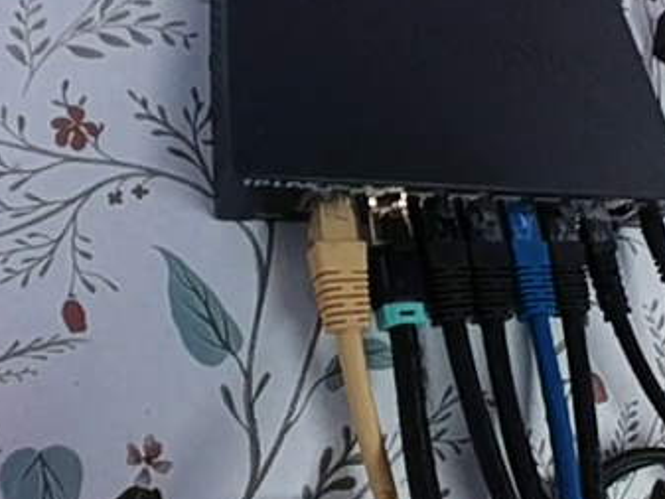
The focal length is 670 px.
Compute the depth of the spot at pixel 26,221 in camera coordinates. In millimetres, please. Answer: Estimated at 157 mm.
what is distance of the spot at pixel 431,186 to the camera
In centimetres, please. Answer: It's about 17.2 cm away.
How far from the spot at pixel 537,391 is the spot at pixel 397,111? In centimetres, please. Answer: About 9.1 cm apart.
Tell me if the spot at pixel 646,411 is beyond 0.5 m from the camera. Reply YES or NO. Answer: NO
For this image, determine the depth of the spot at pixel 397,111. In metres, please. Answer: The depth is 0.177 m.
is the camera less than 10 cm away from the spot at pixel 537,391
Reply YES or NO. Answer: NO
